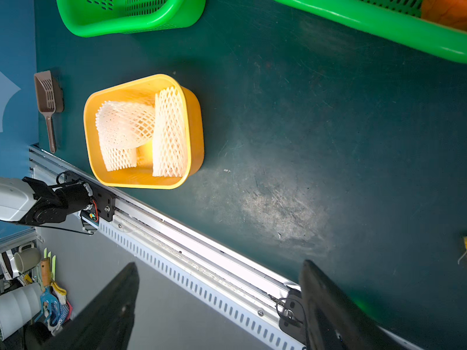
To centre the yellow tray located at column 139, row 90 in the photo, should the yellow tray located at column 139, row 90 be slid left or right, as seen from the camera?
right
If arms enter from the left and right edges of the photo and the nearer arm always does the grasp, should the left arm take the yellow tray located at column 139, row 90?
yes
